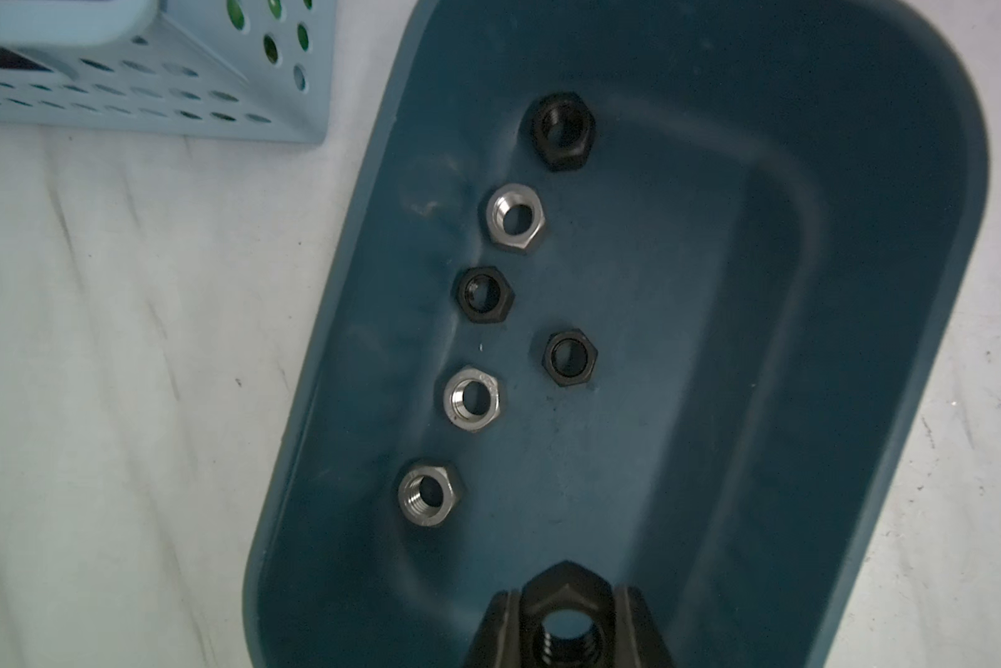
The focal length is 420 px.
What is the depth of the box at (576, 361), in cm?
11.7
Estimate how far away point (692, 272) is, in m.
0.172
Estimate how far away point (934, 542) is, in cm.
17.4
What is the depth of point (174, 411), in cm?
18.7
